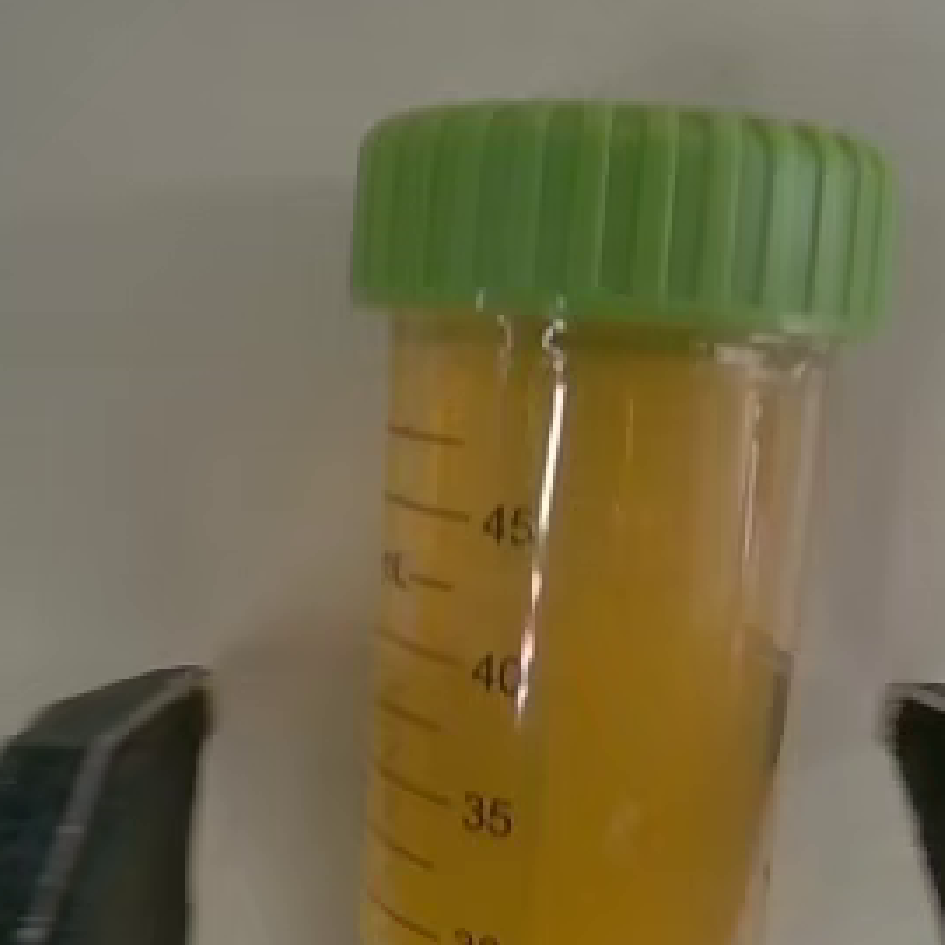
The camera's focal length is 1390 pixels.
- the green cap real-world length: 3.5 cm
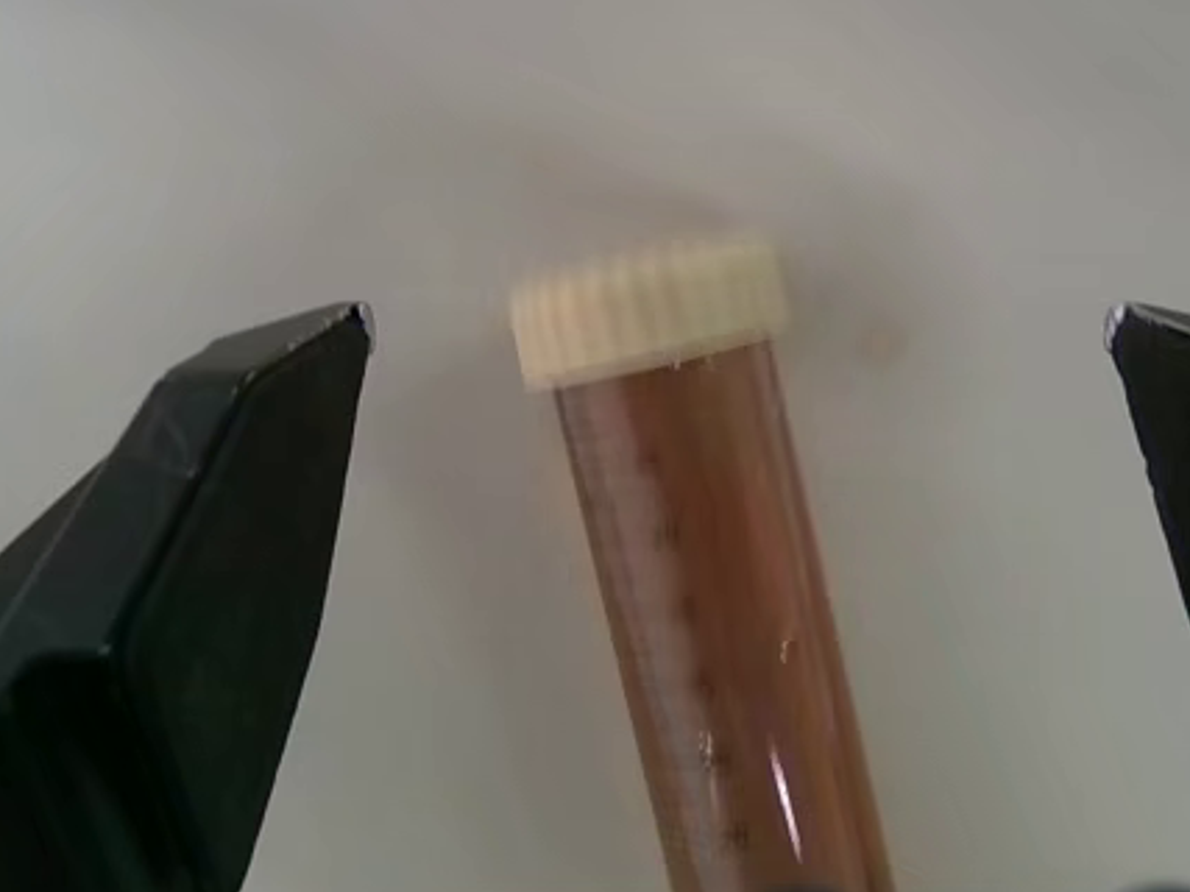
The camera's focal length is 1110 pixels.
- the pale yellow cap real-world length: 3.1 cm
